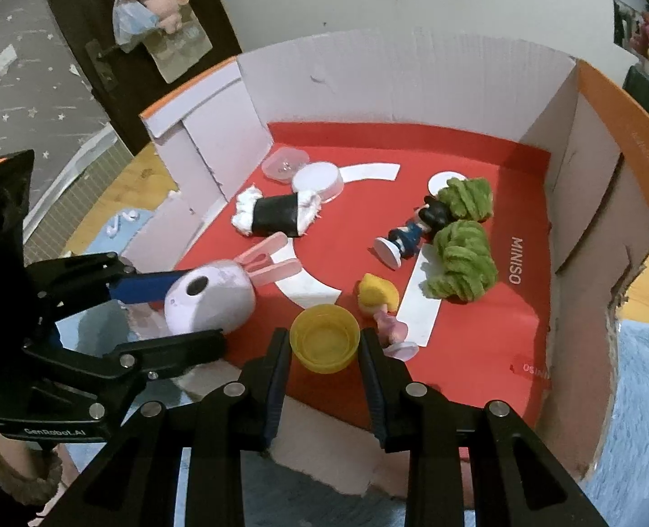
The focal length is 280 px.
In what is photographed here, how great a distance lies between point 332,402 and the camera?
0.120 m

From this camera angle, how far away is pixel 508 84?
4.96 inches

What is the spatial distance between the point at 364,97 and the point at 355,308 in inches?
6.46

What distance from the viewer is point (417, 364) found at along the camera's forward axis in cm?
12.1

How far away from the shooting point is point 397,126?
0.658 ft

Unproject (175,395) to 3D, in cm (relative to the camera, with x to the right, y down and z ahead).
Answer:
(-9.7, 8.6, 14.8)

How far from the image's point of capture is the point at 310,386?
0.128 meters

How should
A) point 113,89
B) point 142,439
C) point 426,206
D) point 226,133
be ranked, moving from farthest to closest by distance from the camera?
point 113,89, point 226,133, point 426,206, point 142,439

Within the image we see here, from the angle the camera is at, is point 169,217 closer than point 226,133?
Yes

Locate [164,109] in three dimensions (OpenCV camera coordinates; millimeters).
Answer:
(-118, -114, 158)

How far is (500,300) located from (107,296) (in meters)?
0.231

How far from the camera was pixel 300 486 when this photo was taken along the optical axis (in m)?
0.105

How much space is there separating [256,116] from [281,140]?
0.037 metres

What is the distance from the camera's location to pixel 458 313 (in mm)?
131

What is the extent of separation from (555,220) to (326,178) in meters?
0.169

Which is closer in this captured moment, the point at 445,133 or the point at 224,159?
the point at 445,133

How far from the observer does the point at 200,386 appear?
12.4 centimetres
